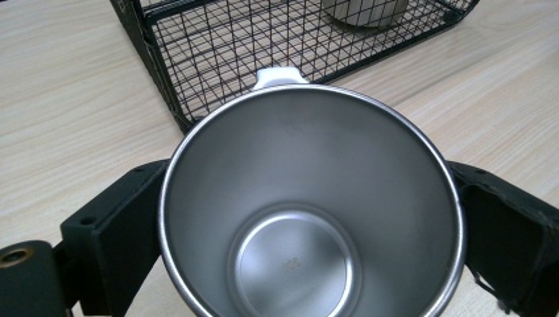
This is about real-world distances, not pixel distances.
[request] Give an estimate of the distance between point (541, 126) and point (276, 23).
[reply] Roughly 25.7cm in a straight line.
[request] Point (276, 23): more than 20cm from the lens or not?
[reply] yes
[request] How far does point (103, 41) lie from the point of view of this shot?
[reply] Somewhere near 29.2cm.
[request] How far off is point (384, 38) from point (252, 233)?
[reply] Straight line: 25.4cm.
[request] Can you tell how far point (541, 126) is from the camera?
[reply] Close to 22.6cm.
